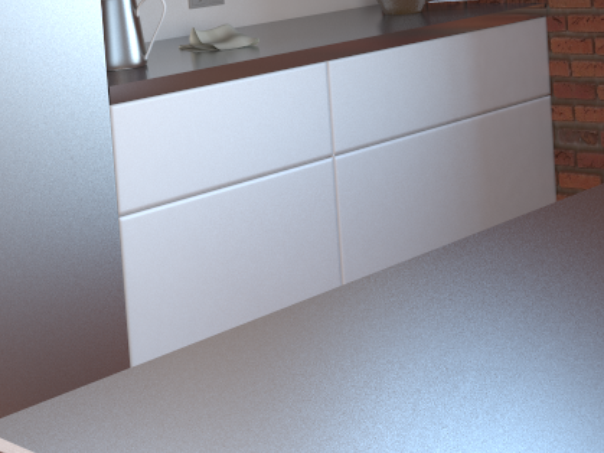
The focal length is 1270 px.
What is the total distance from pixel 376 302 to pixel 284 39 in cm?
272

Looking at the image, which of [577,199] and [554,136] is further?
[554,136]

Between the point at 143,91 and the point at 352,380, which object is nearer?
the point at 352,380

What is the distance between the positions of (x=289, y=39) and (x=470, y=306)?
2.74 meters

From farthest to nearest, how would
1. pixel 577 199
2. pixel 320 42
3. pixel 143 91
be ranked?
pixel 320 42 > pixel 143 91 > pixel 577 199

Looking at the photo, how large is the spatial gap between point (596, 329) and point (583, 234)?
11.7 inches

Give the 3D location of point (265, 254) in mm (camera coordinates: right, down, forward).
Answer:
(-100, 73, 3527)

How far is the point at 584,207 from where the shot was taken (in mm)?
1489

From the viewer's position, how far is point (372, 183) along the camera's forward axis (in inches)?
151

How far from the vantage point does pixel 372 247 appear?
3.87 metres

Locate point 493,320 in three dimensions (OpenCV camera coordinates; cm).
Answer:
(16, 8, 113)

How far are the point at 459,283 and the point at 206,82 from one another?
6.96 ft

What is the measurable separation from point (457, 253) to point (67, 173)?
1786 millimetres

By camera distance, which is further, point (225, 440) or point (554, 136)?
point (554, 136)

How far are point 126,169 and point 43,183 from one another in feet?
0.84

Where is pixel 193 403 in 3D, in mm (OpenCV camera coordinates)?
(-82, 130, 980)

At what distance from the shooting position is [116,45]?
3.33 meters

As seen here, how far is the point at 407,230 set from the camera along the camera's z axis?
3.99 metres

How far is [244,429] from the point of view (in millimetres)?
930

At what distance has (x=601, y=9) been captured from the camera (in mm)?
4335

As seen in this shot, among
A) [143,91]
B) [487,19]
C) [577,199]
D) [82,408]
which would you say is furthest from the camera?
[487,19]

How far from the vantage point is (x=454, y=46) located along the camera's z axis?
408 centimetres

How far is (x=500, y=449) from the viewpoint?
0.88 m
